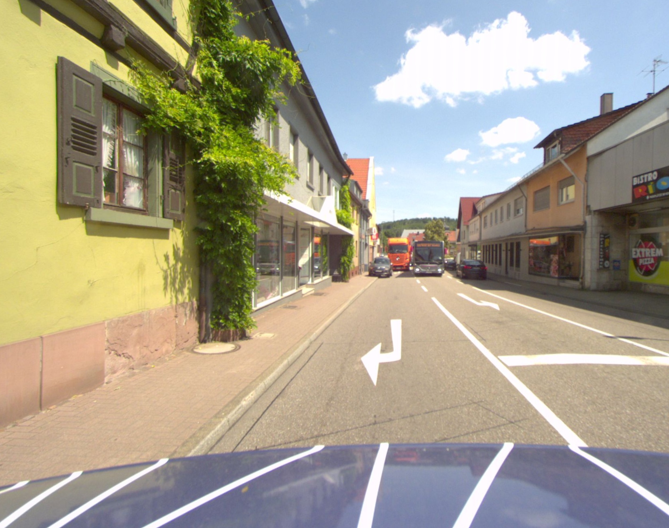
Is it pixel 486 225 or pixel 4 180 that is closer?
pixel 4 180

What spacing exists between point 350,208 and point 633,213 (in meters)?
15.0

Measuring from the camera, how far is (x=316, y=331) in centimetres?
836

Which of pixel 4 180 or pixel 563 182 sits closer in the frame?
pixel 4 180

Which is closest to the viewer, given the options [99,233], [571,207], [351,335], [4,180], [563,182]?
[4,180]

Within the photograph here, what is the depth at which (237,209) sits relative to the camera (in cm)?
639

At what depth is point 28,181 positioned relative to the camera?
12.1 ft

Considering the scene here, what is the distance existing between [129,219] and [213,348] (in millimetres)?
2491

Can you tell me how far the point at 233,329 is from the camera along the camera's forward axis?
21.7ft

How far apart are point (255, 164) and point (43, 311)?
3274 millimetres

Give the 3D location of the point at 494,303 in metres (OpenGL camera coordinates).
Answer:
(5.89, -1.45, -12.69)

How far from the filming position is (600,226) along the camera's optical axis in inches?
583

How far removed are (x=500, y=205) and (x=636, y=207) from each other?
701 inches

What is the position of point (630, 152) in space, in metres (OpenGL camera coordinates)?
(11.27, 4.24, -12.42)

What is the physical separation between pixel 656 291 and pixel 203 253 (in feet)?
53.2

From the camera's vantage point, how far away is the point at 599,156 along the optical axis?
14524mm

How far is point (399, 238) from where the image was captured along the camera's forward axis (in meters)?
44.1

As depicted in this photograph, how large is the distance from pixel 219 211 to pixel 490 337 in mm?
5602

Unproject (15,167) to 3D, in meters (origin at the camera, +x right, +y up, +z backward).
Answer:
(-2.69, 0.83, -3.59)

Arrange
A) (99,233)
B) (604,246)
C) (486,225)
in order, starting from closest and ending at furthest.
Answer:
(99,233)
(604,246)
(486,225)

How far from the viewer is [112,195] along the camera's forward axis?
524 centimetres

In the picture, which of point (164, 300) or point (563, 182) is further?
point (563, 182)

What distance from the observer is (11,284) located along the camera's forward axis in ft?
11.8
